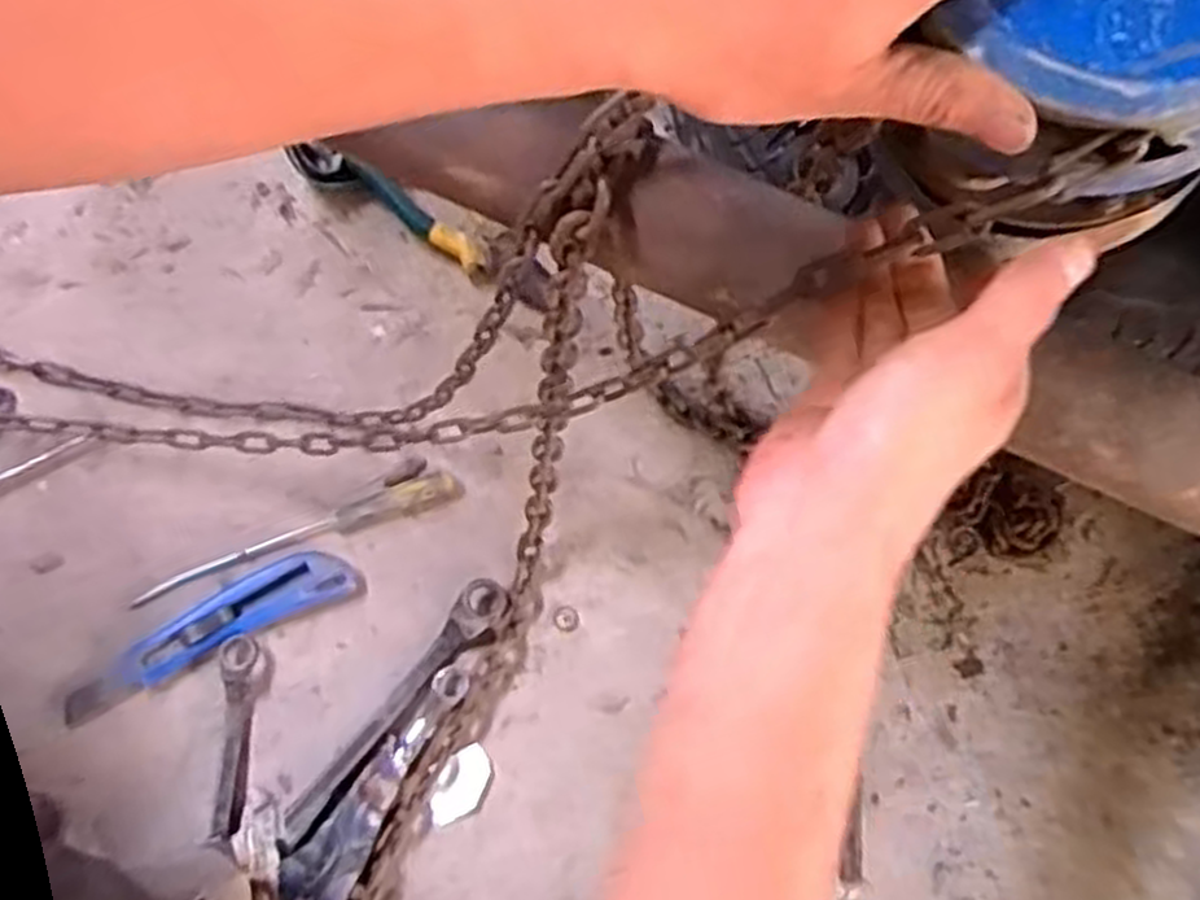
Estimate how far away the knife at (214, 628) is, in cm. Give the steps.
Opposite edges: (64, 699), (352, 565)
True size parallel to the image plane: about 21.7 cm
Size in the image = sqrt((352 - 64)^2 + (699 - 565)^2) = 318 px
Focal length: about 1020 px
Depth = focal length * true size / size in the image = 1020 * 21.7 / 318 = 69.6 cm
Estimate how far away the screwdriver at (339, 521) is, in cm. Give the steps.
Opposite edges: (133, 601), (457, 479)
True size parallel to the image plane: about 24.0 cm
Size in the image = sqrt((457 - 133)^2 + (601 - 479)^2) = 346 px
Depth = focal length * true size / size in the image = 1020 * 24.0 / 346 = 70.8 cm
